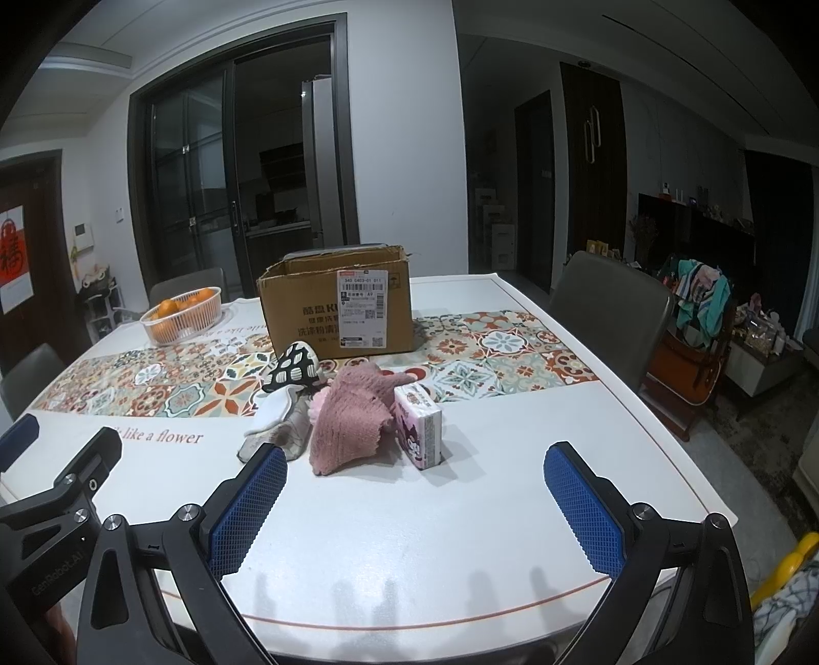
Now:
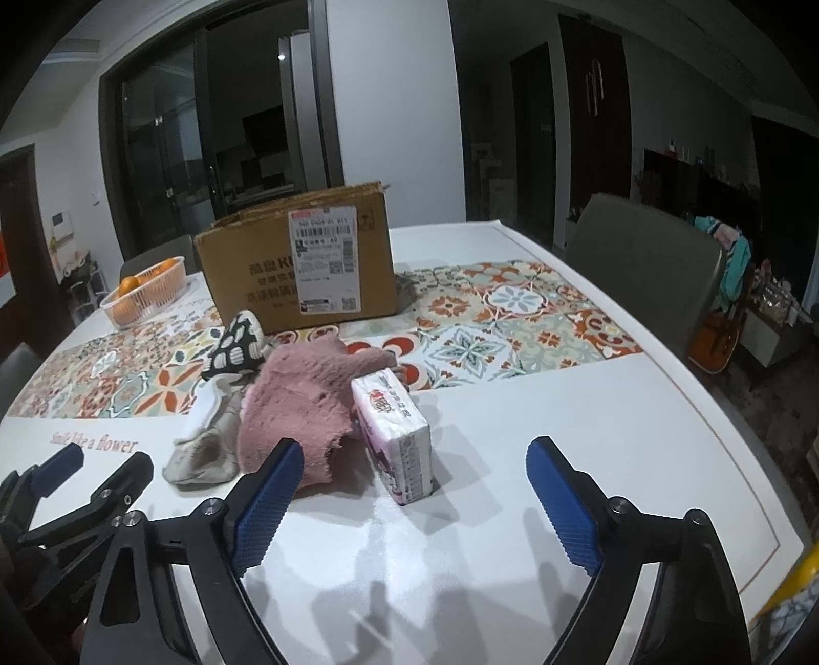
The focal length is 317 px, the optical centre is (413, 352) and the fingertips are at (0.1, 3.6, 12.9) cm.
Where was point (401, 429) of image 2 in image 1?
[426, 412]
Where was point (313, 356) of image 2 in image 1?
[366, 374]
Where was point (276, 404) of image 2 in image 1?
[344, 401]
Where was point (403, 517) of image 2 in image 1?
[421, 477]
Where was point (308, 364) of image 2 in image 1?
[364, 379]
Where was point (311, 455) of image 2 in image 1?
[369, 430]
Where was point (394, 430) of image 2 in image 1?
[422, 413]
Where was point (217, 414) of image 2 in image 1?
[289, 411]
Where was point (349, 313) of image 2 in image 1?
[377, 349]
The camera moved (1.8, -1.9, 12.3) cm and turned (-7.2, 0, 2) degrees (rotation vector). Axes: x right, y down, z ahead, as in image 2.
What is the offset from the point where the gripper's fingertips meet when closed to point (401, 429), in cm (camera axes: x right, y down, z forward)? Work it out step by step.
In image 1: (426, 412)
Lens distortion: small
Corrected for the turn = (426, 412) rotated by (7.2, 0, -2) degrees = (427, 371)
Shift in y = 371 − 429 = -58 px
Pixels from centre = 371 − 352 = 19 px
Depth = (focal length × move down − pixels from centre × move ahead) ÷ shift = (317 × (-1.9) − 19 × 12.3) ÷ (-58) = (-602.3 − 233.7) ÷ (-58) = -836 ÷ (-58) = 14.4 cm
Right of the camera = (x − centre x) × depth ÷ focal length = (401 − 413) × 14.4 ÷ 317 = -0.5 cm
Down from the camera = (y − centre y) × depth ÷ focal length = (429 − 352) × 14.4 ÷ 317 = 3.5 cm
From the fingertips = (right, down, depth) − fingertips = (-0.5, 3.5, 14.4) − (0.1, 3.6, 12.9) = (-0.6, -0.1, 1.5) cm
Between the fingers? maybe
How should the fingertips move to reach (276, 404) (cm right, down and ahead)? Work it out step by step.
In image 1: (344, 401)
Lens distortion: too large to triangulate
Estimated depth ≈ 17.7 cm
Right of the camera ≈ -8.3 cm
Down from the camera ≈ 3.1 cm
From the fingertips = (right, down, depth) − fingertips = (-8.3, 3.1, 17.7) − (0.1, 3.6, 12.9) = (-8.4, -0.5, 4.8) cm
Between the fingers? no
